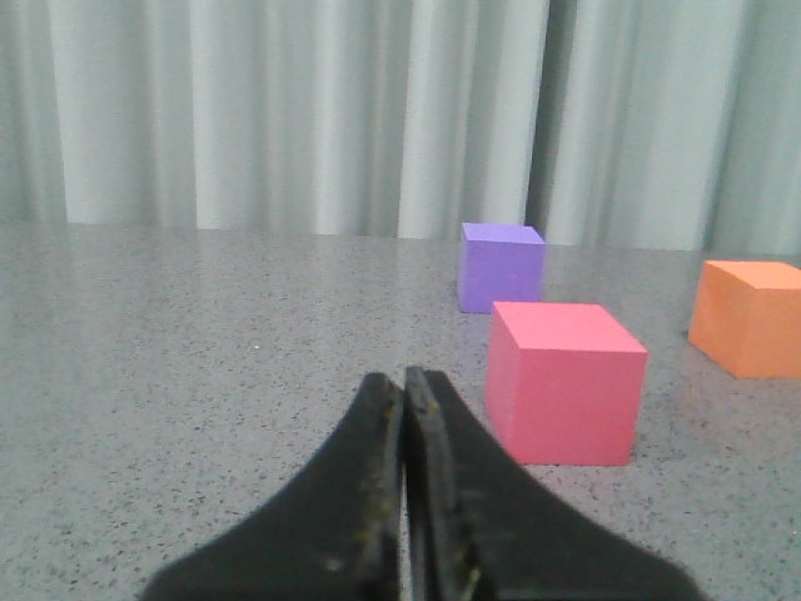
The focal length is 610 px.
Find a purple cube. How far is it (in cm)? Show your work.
Pixel: (502, 263)
Opposite edges: (460, 266), (542, 271)
Apparent size = √((542 − 460)² + (271 − 266)²) = 82 px
Real size ≈ 6.4 cm
Distance from the camera = focal length × real size / apparent size = 610 × 6.4 / 82 = 47.6 cm
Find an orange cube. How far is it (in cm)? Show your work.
Pixel: (746, 316)
Opposite edges: (744, 262), (744, 377)
Apparent size = 377 − 262 = 115 px
Real size ≈ 8.1 cm
Distance from the camera = focal length × real size / apparent size = 610 × 8.1 / 115 = 43.0 cm
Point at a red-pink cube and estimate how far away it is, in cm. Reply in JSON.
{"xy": [566, 369], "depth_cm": 28.5}
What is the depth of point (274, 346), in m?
0.413
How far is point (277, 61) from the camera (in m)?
0.687
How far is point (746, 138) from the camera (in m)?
0.733
